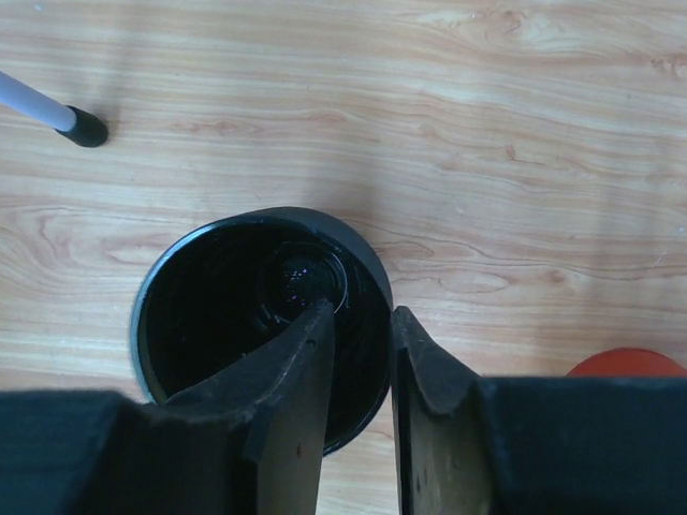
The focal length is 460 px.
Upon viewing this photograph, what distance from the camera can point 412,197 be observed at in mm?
283

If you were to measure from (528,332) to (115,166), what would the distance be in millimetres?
281

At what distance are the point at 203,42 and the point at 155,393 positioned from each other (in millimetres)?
211

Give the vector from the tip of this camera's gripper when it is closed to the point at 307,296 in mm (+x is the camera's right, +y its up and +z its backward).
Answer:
(-23, -2, -84)

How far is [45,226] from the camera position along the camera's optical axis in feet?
0.999

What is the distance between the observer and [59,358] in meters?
0.319

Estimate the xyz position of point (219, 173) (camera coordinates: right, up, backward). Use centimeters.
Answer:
(-7.6, 5.2, -29.0)

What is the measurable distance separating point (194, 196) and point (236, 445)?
25.8 cm

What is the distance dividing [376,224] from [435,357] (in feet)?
0.648

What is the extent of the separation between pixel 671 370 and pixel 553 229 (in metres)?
0.111

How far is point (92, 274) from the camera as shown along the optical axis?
307 millimetres

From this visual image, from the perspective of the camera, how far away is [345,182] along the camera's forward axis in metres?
0.285

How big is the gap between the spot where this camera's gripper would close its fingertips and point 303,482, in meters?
0.062

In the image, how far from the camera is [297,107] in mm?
280

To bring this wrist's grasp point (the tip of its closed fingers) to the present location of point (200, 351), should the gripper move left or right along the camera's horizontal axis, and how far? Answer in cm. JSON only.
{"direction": "left", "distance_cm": 6.0}

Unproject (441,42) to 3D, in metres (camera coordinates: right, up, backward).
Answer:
(0.058, 0.127, -0.267)

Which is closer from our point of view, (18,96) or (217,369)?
(217,369)

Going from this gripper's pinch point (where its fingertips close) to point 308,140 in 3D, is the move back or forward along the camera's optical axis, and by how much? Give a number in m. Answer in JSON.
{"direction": "forward", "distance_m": 0.133}

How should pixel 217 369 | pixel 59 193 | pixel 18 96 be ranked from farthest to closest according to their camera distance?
pixel 59 193, pixel 18 96, pixel 217 369

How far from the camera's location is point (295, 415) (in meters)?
0.088

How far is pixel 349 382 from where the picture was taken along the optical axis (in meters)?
0.177

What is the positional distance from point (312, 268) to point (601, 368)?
0.193 m

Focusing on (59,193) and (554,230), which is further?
(59,193)

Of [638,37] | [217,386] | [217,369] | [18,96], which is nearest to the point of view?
[217,386]

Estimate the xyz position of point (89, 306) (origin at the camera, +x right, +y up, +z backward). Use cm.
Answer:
(-16.4, -3.2, -31.1)

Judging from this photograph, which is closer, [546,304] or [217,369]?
[217,369]

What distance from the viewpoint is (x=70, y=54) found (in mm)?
286
